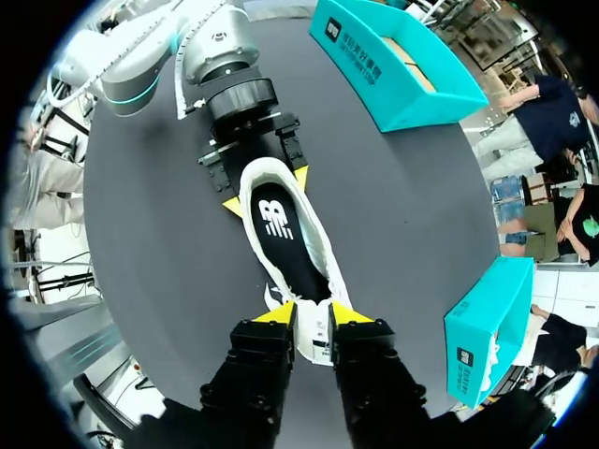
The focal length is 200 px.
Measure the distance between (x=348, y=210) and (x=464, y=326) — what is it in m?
0.348

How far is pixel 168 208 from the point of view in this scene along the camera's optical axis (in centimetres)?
25.1

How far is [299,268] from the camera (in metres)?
0.255

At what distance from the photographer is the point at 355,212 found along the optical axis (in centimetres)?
30.9

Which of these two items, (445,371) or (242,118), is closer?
(242,118)

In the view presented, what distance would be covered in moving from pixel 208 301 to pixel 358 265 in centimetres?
24.6

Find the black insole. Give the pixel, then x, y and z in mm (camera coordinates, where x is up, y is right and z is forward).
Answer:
(285, 239), at (-12, -36, 251)

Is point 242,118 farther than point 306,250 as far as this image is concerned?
No

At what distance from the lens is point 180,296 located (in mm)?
248

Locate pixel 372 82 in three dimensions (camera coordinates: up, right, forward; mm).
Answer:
(267, 104, 271)

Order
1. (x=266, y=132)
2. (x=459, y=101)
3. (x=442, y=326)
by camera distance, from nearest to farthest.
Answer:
1. (x=266, y=132)
2. (x=459, y=101)
3. (x=442, y=326)

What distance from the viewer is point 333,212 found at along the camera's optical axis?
30.2 cm

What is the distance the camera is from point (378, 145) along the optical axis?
325mm

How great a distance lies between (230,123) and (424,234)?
1.177 ft

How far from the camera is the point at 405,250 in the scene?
32.5 centimetres

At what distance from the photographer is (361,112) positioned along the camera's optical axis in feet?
1.061

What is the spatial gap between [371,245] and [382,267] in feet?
0.147

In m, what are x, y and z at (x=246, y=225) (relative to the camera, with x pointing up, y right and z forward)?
(0.005, -0.073, 0.203)
